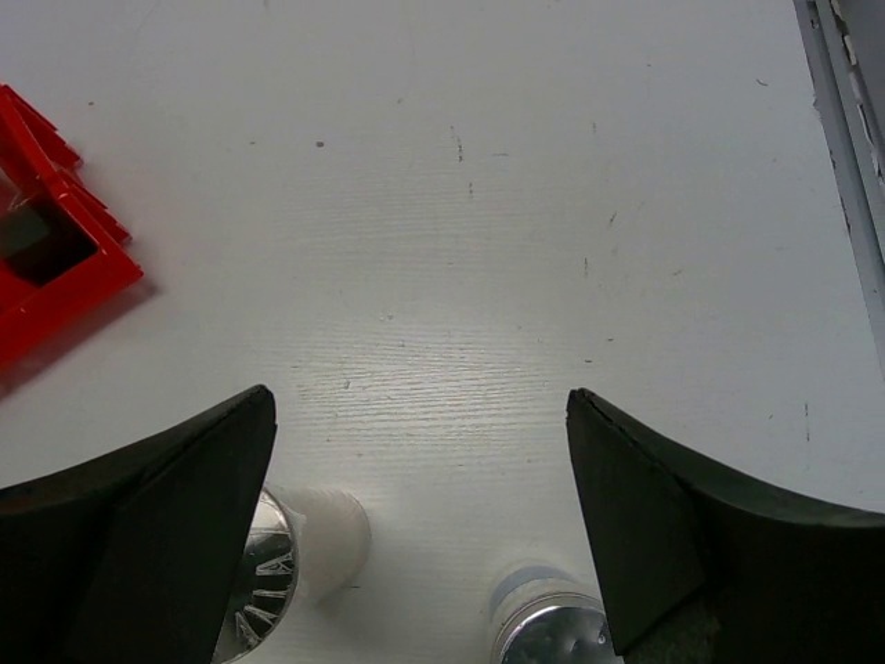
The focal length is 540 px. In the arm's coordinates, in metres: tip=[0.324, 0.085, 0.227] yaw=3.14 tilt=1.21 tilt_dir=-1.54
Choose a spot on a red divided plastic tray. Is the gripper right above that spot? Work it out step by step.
Red divided plastic tray: pixel (65, 262)
Spot straight below the gripper: (459, 471)
Error right in the image ~ -0.279 m
Error up in the image ~ 0.142 m
Image right, in the arm's axes = (cos(yaw), sin(yaw)) = (cos(3.14), sin(3.14)) = (-1.000, 0.002)
Image up, in the arm's axes = (-sin(yaw), cos(yaw)) = (-0.002, -1.000)
Move = error right * image right + error up * image up = -0.279 * (-1.000, 0.002) + 0.142 * (-0.002, -1.000) = (0.279, -0.143) m
Target = tip + move = (0.324, 0.085) + (0.279, -0.143) = (0.603, -0.058) m
Length of the move = sqrt(0.279**2 + (-0.143)**2) = 0.314 m
Lined up (within 0.02 m)? 0.314 >= 0.02, so no
